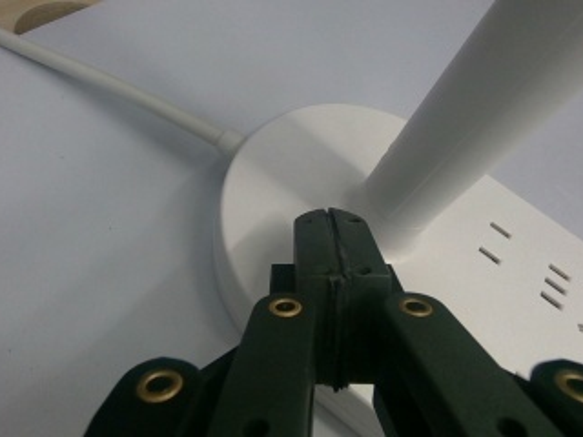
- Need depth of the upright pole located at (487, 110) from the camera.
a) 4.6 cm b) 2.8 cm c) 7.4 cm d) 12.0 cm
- c)
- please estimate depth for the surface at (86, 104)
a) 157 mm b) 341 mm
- a)
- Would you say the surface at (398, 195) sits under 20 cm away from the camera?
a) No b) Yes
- b)
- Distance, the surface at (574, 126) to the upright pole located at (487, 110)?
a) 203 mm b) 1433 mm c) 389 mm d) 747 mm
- a)
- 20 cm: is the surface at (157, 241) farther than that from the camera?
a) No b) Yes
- a)
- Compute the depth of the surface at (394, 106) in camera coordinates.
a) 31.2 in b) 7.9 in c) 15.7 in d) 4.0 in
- b)
